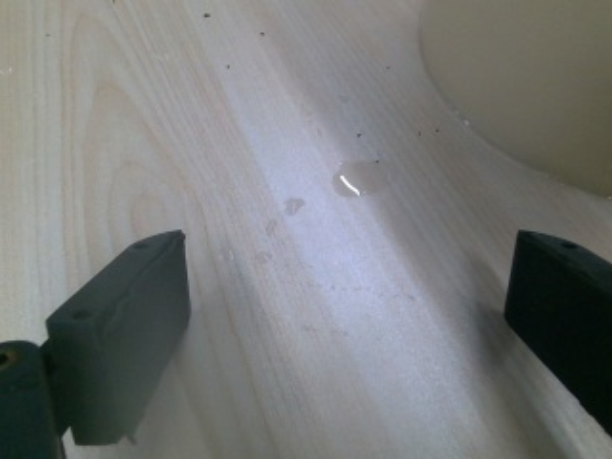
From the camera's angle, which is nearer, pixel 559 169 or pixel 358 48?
pixel 559 169

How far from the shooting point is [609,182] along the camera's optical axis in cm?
12.0

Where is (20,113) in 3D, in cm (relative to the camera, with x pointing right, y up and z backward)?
(-9.5, 3.8, -13.8)

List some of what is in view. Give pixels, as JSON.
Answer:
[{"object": "water drop", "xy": [356, 176]}]

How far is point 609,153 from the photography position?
12.2cm

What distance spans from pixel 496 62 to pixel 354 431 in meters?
0.12

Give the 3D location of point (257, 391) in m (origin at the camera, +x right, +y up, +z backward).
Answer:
(-0.011, -0.037, -0.095)

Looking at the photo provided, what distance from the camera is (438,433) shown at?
0.09 meters

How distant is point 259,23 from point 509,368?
0.471 ft

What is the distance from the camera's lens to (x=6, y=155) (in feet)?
0.42

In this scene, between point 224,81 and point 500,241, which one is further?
point 224,81

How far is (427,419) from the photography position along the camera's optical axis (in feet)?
0.30

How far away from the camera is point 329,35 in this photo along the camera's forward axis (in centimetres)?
15.5

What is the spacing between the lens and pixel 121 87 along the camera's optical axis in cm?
14.3

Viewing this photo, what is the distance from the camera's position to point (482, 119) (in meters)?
0.13

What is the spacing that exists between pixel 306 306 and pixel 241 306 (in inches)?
0.64

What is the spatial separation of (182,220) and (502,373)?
3.57 inches

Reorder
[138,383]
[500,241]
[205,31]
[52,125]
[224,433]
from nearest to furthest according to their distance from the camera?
[138,383] → [224,433] → [500,241] → [52,125] → [205,31]
